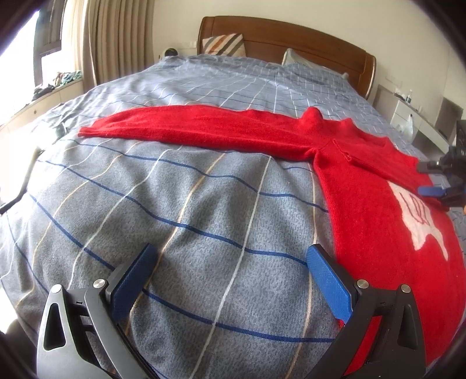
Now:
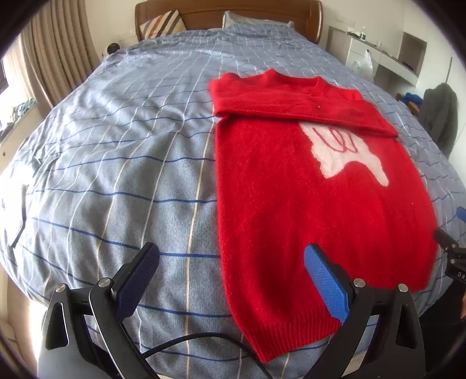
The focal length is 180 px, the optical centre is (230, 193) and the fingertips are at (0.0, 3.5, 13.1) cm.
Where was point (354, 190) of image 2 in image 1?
[432, 263]
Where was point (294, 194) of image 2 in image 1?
[400, 264]
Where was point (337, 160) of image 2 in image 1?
[420, 231]
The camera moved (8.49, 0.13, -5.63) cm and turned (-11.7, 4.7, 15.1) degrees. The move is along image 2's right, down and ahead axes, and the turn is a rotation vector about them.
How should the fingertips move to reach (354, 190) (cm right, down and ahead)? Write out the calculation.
Same point in image 1: (432, 263)
Lens distortion: too large to triangulate
Depth ≈ 16.6 cm
Right of the camera ≈ 13.8 cm
Down from the camera ≈ -0.4 cm
From the fingertips = (right, down, depth) − fingertips = (13.8, -0.4, 16.6) − (0.0, 3.5, 13.1) = (13.8, -3.9, 3.5) cm
Between the fingers? no
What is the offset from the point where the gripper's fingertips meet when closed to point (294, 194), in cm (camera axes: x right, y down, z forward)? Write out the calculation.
Same point in image 1: (400, 264)
Lens distortion: too large to triangulate
Depth ≈ 16.9 cm
Right of the camera ≈ 6.3 cm
Down from the camera ≈ 0.0 cm
From the fingertips = (right, down, depth) − fingertips = (6.3, 0.0, 16.9) − (0.0, 3.5, 13.1) = (6.3, -3.5, 3.8) cm
Between the fingers? no
